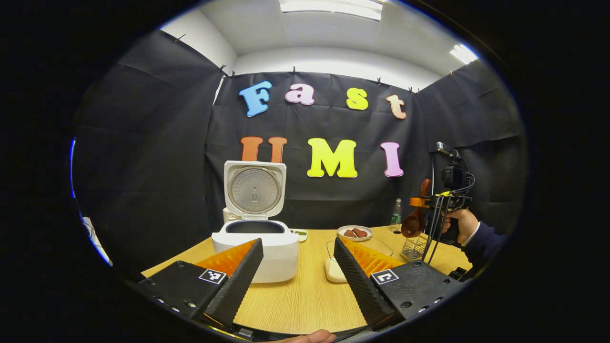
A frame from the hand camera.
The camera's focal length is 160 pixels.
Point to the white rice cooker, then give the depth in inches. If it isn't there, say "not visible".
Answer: (277, 259), 11.4 in
